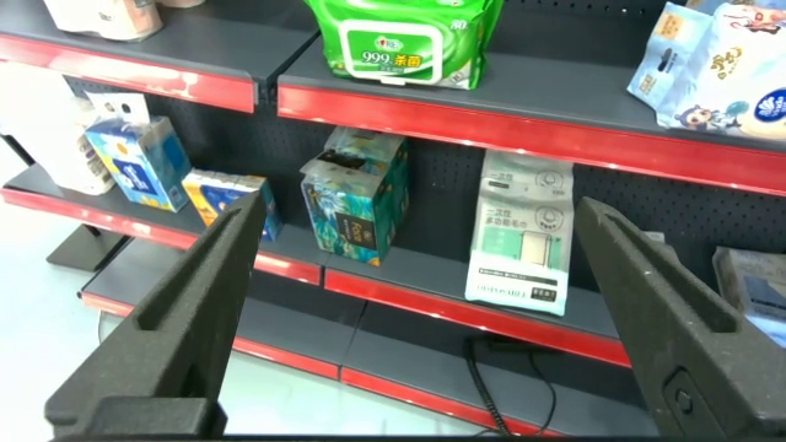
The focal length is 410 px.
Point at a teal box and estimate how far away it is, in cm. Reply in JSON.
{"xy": [140, 151], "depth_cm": 74.3}
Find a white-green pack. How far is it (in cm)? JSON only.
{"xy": [520, 255], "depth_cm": 70.8}
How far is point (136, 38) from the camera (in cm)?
55.6
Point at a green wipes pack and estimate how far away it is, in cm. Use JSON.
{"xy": [399, 42], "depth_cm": 42.8}
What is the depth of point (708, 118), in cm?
39.0
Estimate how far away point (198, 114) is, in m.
0.842
